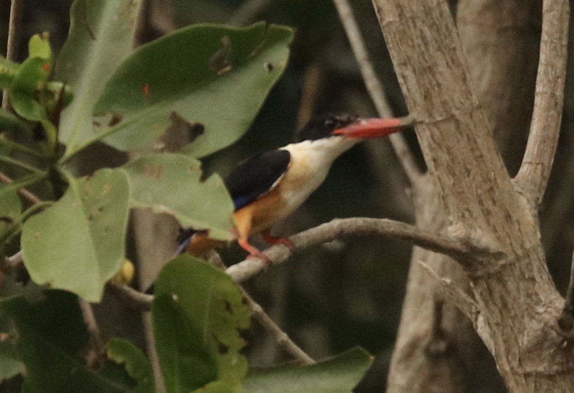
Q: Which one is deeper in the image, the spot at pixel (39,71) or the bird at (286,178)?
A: the bird at (286,178)
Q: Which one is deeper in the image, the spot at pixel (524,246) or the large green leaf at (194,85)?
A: the spot at pixel (524,246)
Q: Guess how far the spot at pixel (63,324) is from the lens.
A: approx. 93.2 cm
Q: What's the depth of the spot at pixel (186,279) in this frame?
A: approx. 87.4 cm
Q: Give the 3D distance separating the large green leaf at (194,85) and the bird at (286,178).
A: approx. 35.5 cm
